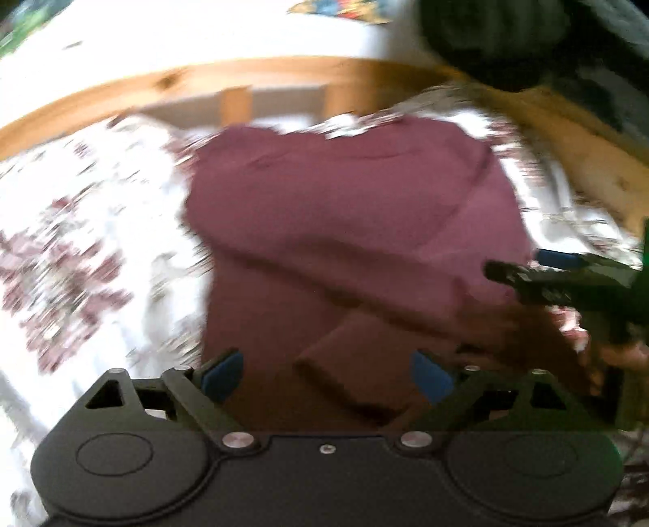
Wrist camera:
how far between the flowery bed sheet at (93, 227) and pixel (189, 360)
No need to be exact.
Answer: About 18 centimeters
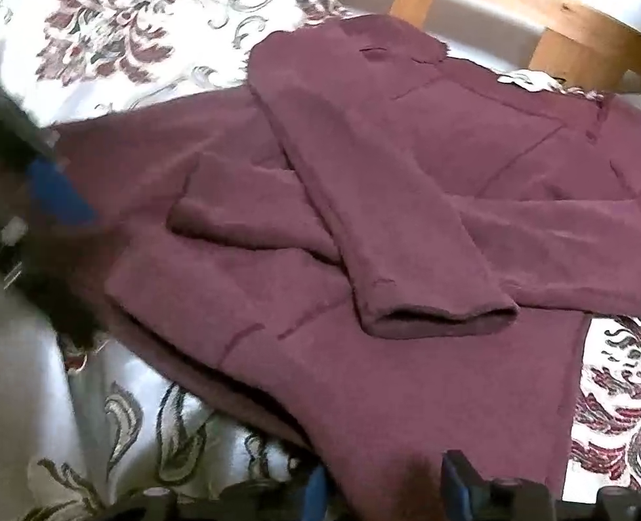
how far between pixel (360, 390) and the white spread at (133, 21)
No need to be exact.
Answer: About 45 centimeters
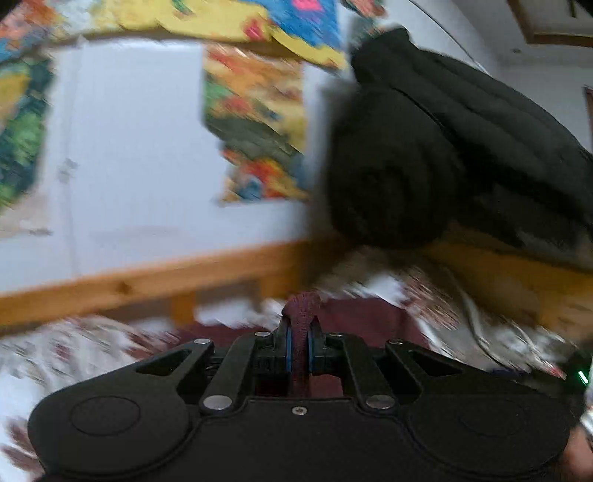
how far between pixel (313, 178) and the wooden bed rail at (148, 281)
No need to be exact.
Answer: About 46 centimeters
